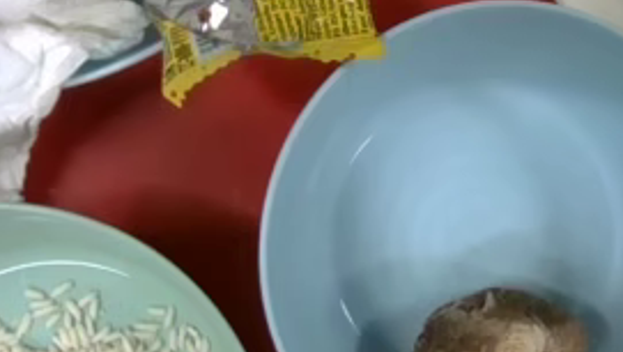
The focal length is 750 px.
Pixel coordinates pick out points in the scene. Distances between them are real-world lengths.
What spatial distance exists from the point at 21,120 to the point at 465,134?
0.116 metres

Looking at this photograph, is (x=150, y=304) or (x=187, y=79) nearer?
(x=187, y=79)

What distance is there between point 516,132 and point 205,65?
0.096 meters

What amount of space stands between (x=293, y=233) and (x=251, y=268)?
36 mm

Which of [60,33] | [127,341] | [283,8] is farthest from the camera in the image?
[127,341]

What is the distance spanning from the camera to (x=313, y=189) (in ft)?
0.647

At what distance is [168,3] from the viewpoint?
18.7cm

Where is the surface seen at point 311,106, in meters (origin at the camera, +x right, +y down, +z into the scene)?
(0.001, -0.015, 0.169)

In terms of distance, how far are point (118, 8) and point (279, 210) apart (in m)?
0.067

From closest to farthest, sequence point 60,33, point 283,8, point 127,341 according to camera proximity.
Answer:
point 283,8, point 60,33, point 127,341

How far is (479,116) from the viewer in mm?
216

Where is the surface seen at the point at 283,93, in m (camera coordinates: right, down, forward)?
(-0.007, -0.024, 0.220)

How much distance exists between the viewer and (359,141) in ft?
0.695

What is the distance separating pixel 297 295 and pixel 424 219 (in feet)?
0.161

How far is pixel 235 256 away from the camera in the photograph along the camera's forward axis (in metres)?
0.219

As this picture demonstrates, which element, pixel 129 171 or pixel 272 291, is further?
pixel 129 171

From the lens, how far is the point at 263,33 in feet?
0.541

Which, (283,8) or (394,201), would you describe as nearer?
(283,8)

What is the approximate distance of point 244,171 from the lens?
21.9 centimetres

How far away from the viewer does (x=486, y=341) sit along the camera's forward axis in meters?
0.182

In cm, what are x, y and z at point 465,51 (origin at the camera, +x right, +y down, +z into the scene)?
(4.1, -3.3, 19.6)

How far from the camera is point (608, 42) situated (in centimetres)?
17.6

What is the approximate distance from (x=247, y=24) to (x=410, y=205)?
0.254ft
